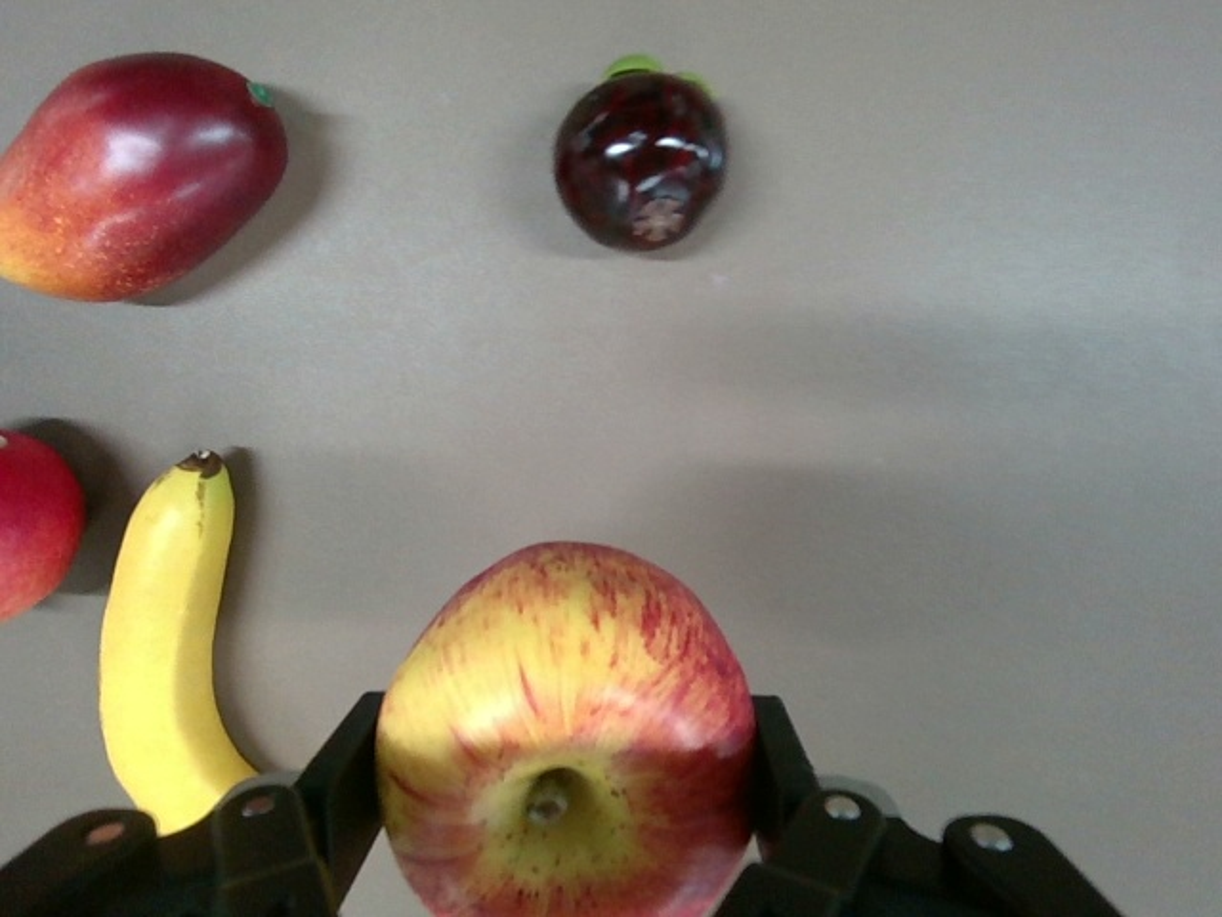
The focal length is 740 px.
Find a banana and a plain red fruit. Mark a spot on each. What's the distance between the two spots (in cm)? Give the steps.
Banana: pixel (163, 648), depth ≈ 29.9 cm
Plain red fruit: pixel (37, 518), depth ≈ 27.8 cm
Difference in the image plane ≈ 6.5 cm
Depth difference = 29.9 - 27.8 = 2.1 cm
Total distance = √(difference in the image plane² + depth difference²) = √(6.5² + 2.1²) = 6.8 cm
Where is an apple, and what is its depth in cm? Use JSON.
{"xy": [566, 730], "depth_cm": 11.7}
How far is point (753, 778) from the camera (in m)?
0.135
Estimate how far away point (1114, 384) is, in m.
0.300
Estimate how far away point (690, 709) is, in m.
0.122
